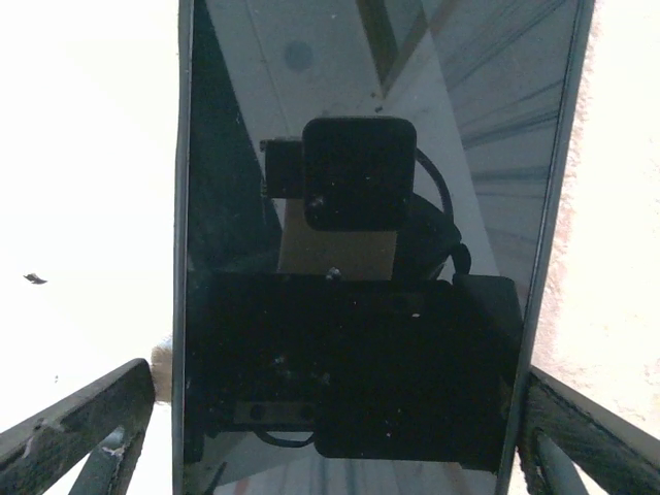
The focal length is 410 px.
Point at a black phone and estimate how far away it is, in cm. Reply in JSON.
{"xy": [372, 155], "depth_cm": 8.3}
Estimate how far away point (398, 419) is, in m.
0.089
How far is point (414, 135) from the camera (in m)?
0.083
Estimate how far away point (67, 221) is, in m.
0.090
